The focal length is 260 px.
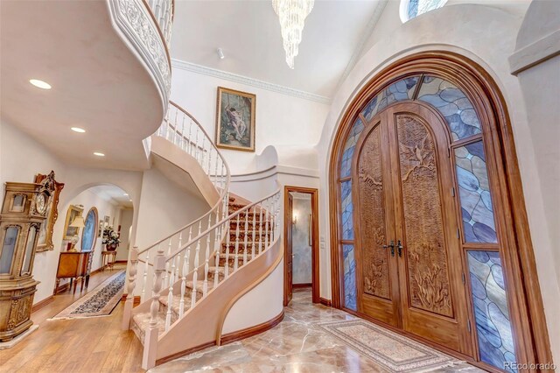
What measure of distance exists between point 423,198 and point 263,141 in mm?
4408

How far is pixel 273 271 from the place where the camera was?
3.34 meters

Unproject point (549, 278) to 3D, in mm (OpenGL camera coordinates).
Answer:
(1973, -677, -1875)

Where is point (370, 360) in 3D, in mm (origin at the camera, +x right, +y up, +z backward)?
(868, -1665, -2451)

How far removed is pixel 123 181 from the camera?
202 inches

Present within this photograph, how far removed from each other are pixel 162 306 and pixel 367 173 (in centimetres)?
337

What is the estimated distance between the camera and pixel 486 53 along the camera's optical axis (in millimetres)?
2408

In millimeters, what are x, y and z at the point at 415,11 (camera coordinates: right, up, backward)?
(2658, 3432, -5027)

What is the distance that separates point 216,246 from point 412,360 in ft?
8.09

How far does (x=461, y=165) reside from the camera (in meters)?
2.66

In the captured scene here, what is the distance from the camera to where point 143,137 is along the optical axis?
135 inches

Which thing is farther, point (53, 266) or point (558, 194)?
point (53, 266)

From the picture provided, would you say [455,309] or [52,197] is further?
[52,197]

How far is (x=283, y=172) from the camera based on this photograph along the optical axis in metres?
4.70

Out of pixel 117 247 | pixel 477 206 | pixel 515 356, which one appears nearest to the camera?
pixel 515 356

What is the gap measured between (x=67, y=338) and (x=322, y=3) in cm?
714

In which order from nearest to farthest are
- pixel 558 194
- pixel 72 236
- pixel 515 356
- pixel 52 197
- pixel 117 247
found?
pixel 558 194, pixel 515 356, pixel 52 197, pixel 72 236, pixel 117 247

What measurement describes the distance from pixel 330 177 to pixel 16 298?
4.54 m

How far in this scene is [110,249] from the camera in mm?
9523

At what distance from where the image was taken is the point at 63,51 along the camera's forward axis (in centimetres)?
185

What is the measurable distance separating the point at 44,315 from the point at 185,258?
2898 mm

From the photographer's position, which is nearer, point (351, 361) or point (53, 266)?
point (351, 361)

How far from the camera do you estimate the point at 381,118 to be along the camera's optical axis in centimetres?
372
